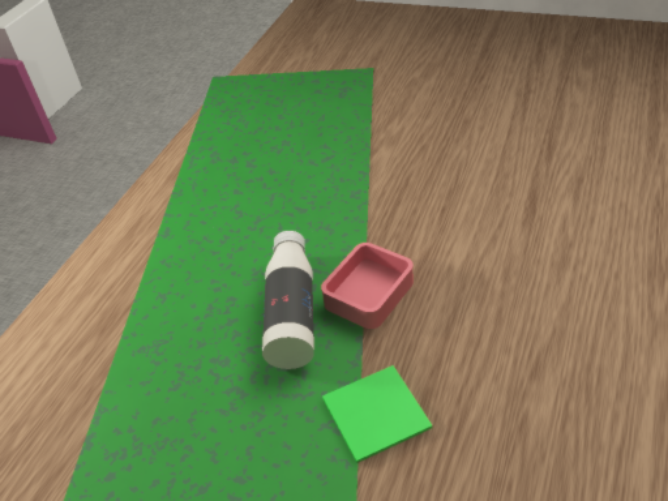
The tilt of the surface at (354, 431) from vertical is 90°.
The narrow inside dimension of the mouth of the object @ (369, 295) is 52 mm.
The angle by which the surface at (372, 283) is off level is 0°.
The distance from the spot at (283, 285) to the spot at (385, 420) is 146 mm.
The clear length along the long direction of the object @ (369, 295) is 66 mm.
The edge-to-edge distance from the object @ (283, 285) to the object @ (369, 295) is 8 mm.
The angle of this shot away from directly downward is 46°.
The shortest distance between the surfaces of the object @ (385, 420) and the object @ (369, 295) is 46 mm.
